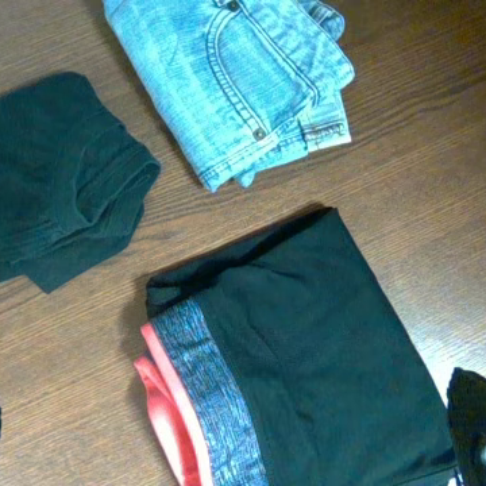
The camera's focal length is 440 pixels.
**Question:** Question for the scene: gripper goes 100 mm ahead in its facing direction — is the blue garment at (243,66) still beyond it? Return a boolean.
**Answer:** true

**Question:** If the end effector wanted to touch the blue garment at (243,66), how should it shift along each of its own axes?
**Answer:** 29 mm right, then 53 mm up, then 305 mm forward

